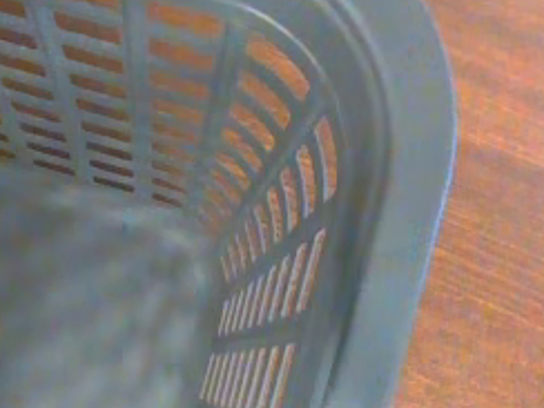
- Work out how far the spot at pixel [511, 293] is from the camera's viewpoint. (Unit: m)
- Looks like 0.481 metres.
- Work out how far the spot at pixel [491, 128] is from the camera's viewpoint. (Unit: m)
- Looks like 0.508 metres.
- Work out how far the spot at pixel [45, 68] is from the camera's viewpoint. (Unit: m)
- Looks like 0.292 metres.
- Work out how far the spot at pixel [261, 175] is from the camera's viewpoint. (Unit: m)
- Looks like 0.285 metres.
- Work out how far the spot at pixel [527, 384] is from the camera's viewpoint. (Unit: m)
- Looks like 0.467 metres.
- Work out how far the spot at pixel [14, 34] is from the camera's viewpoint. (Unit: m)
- Looks like 0.295 metres.
